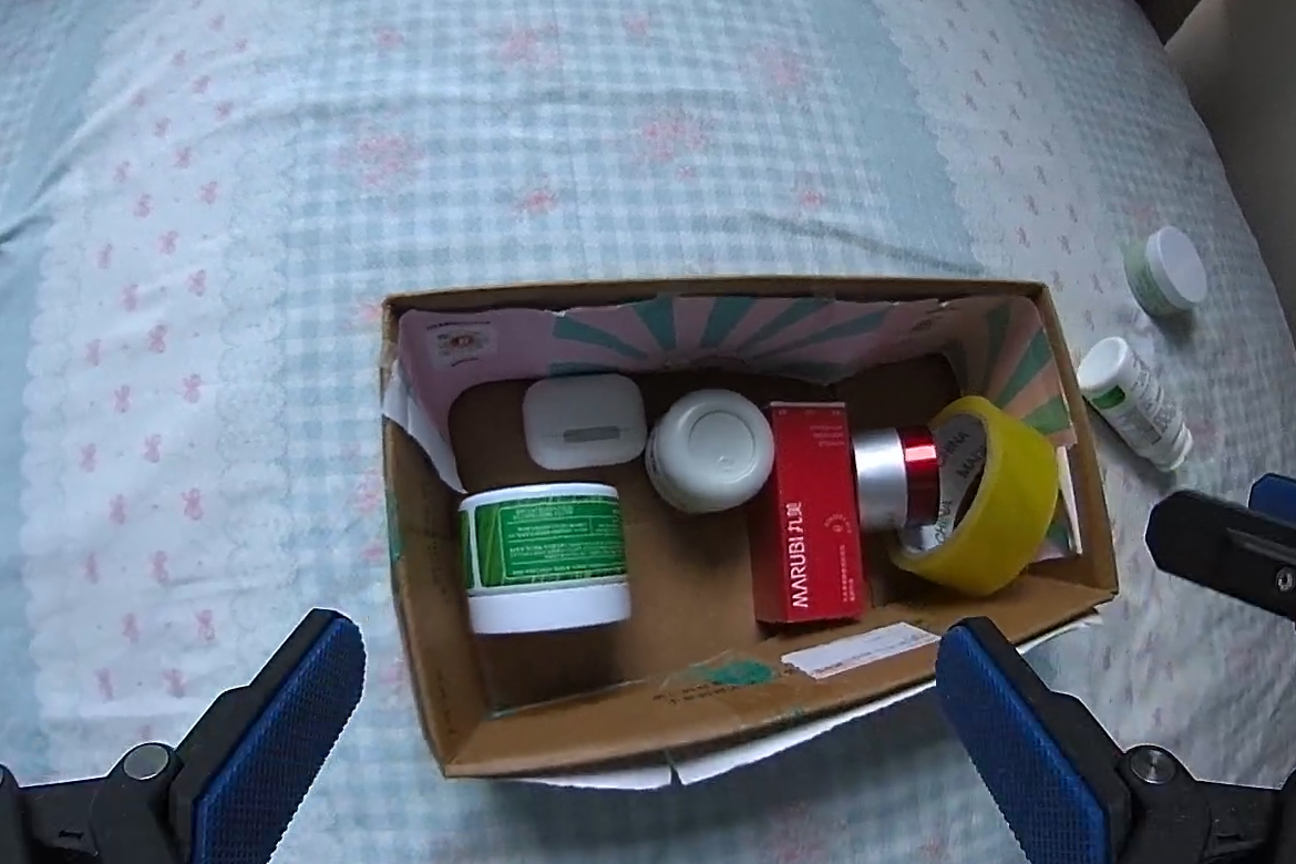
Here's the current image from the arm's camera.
Reading the picture like a line of English text, which of the yellow tape roll or the white round bottle at column 709, row 449 would you reach first? The white round bottle.
If I push the yellow tape roll from its left side, will it move toward the centre or away from the centre of the photo? Away from the centre.
